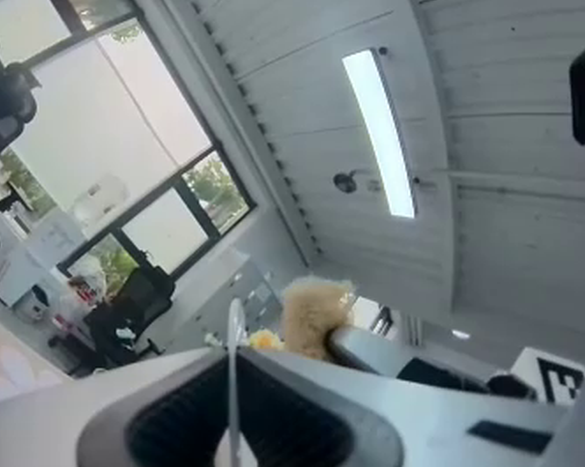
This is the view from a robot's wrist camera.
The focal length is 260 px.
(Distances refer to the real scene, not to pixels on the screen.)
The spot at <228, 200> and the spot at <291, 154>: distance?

The spot at <228, 200> and the spot at <291, 154> sit about 95 cm from each other.

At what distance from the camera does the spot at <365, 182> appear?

By my estimate, the spot at <365, 182> is 250 cm from the camera.

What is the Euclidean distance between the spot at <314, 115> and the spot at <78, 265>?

From the spot at <314, 115> to the spot at <78, 265> it is 258 cm.

